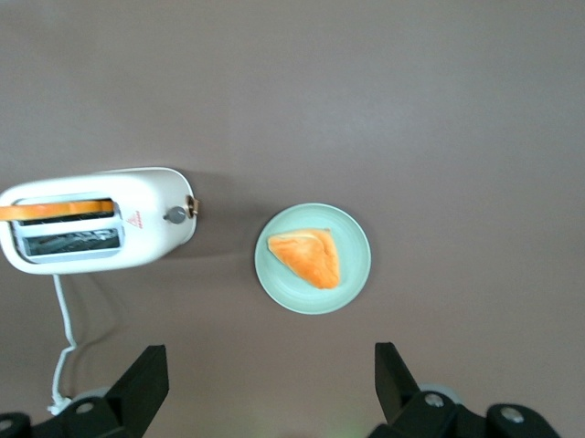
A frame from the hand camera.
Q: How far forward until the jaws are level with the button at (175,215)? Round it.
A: about 32 centimetres
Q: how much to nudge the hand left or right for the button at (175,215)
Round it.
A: left by 16 centimetres
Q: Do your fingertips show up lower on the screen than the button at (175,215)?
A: yes
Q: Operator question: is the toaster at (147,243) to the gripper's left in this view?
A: yes
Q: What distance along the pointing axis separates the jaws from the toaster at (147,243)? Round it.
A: about 31 centimetres
